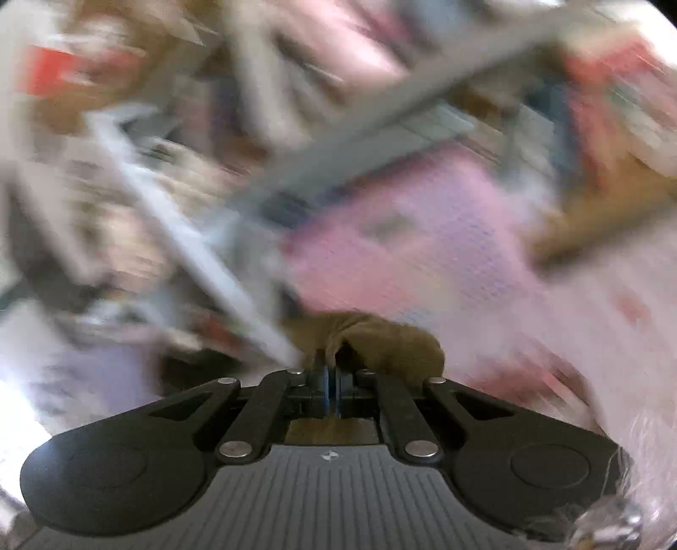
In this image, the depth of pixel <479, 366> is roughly 13in.
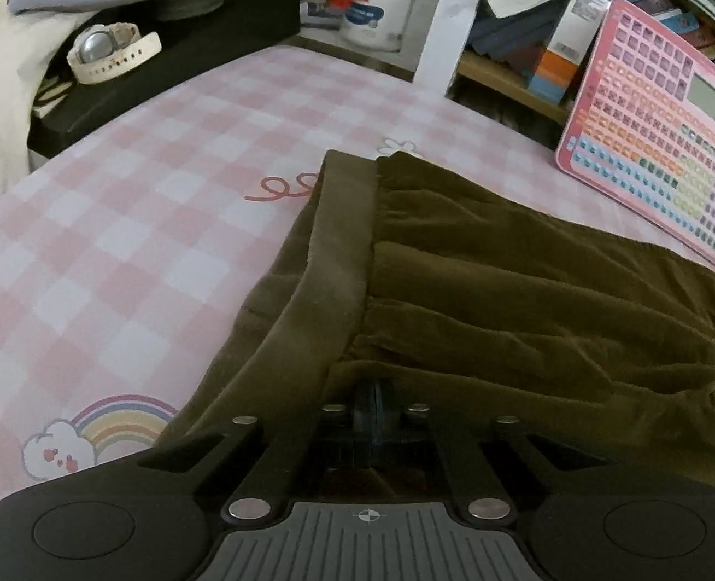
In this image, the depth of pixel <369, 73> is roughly 16in.
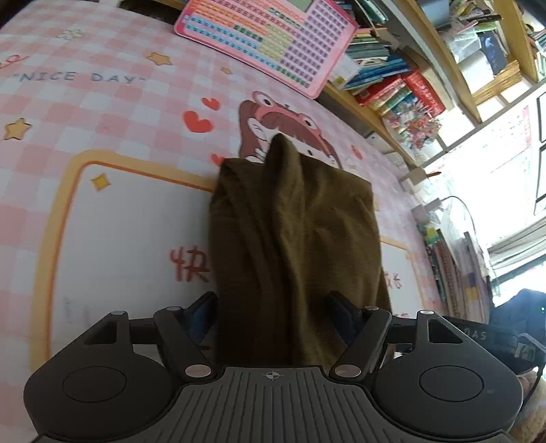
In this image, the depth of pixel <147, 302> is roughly 5in.
